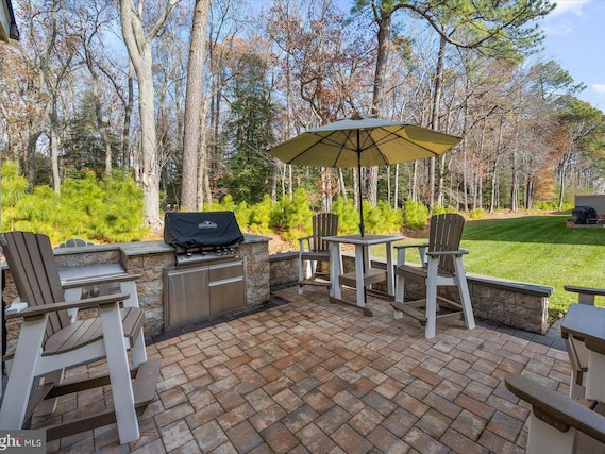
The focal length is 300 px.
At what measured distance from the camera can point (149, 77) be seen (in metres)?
6.54

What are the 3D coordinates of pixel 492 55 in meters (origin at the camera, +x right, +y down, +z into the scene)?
(4.45, -4.00, 6.81)

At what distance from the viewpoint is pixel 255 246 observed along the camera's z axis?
147 inches

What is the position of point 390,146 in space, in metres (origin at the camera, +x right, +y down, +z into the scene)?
(1.12, -1.02, 3.73)

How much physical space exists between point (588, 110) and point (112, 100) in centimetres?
2908

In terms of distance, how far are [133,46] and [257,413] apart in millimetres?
7434

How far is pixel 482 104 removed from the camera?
1250cm

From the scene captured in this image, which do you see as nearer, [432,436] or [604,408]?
[604,408]

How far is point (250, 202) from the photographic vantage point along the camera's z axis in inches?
568

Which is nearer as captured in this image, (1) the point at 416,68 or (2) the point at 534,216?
(1) the point at 416,68

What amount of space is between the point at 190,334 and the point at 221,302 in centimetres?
50

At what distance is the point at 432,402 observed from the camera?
1868 millimetres

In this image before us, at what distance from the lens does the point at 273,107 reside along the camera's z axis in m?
13.5

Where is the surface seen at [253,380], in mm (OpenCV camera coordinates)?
(-354, 1115, 2184)

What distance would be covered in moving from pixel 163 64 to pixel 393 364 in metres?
15.4

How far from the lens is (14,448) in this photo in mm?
1476

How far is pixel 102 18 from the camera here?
37.0ft

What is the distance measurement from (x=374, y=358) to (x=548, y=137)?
24101 mm

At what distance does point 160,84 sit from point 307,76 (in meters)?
7.93

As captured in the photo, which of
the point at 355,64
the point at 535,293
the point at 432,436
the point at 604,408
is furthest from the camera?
the point at 355,64

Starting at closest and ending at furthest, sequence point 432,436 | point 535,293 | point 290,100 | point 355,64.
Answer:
1. point 432,436
2. point 535,293
3. point 355,64
4. point 290,100

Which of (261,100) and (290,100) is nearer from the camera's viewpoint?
(290,100)

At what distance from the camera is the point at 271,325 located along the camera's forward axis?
10.2ft
